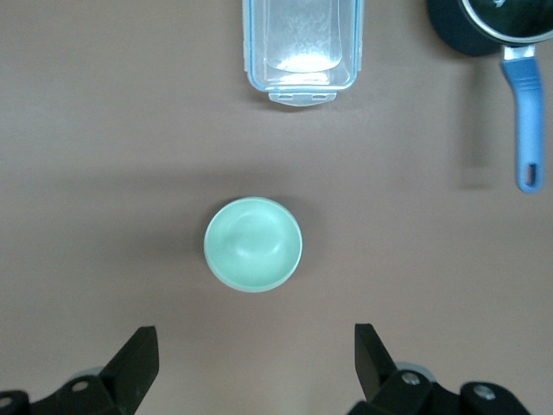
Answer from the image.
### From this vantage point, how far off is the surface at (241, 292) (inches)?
about 20.4 inches

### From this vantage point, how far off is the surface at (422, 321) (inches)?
about 21.0 inches

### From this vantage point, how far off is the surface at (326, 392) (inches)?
about 22.0 inches

